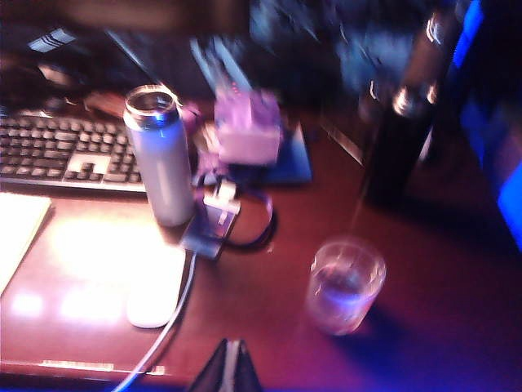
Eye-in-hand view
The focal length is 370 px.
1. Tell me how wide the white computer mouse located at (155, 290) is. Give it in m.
0.062 meters
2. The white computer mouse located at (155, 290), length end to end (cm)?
10.5 centimeters
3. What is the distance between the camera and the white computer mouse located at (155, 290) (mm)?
478 millimeters
